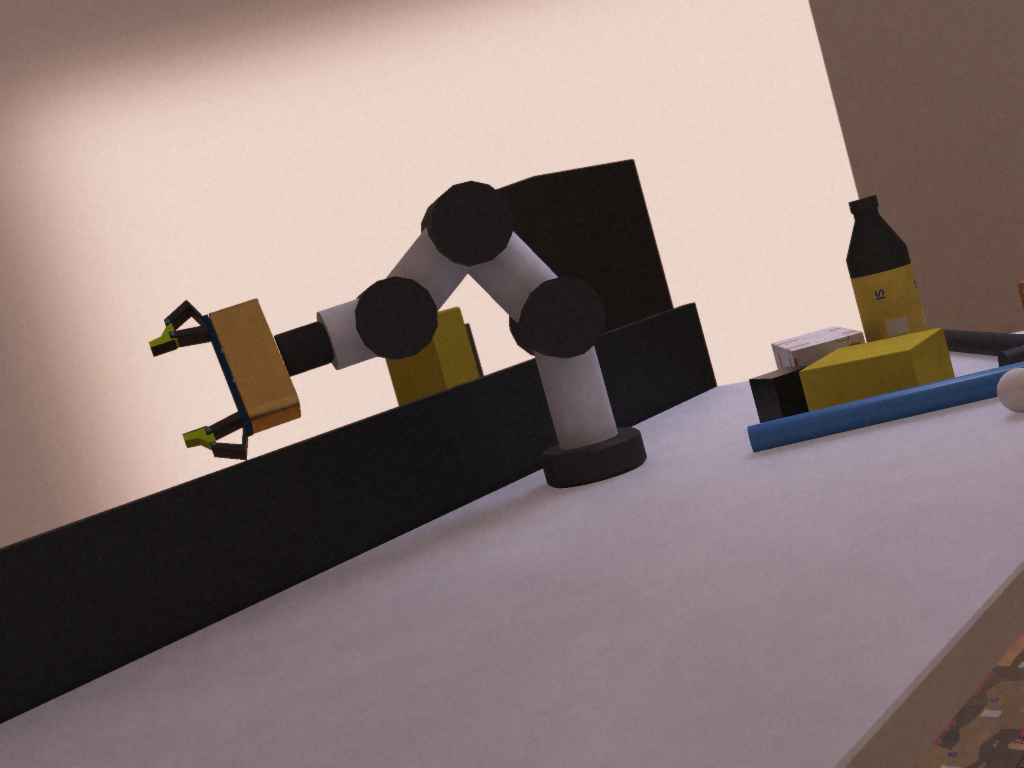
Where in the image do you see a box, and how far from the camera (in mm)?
[877,369], 1169 mm

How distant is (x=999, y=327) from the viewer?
521.4cm

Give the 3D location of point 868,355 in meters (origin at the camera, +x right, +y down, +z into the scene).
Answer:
(0.342, -0.027, 1.187)

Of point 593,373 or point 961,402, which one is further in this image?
point 593,373

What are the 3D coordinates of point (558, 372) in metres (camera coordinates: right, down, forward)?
(0.046, -0.011, 1.237)

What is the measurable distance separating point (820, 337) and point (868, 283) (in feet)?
0.270

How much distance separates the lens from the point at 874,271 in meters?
1.307

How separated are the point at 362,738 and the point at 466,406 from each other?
2.323 ft

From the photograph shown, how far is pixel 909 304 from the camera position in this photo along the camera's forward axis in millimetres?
1308

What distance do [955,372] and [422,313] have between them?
554mm

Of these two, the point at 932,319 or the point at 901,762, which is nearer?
the point at 901,762

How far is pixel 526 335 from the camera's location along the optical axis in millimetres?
1229

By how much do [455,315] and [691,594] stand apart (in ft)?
5.506

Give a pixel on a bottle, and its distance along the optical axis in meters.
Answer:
(882, 276), 1.305 meters

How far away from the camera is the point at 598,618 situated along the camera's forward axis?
75.4 centimetres

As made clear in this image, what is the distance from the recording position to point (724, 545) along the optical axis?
84.3 centimetres

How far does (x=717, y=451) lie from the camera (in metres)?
1.208

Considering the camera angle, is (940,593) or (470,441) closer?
(940,593)

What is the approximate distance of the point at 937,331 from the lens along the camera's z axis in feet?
4.027
